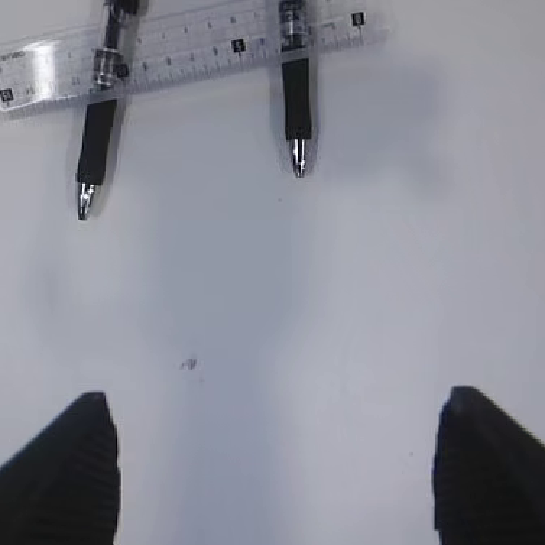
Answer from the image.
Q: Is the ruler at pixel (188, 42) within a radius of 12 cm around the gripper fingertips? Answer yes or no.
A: No.
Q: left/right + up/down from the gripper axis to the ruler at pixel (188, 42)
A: 3.0 cm left and 3.4 cm up.
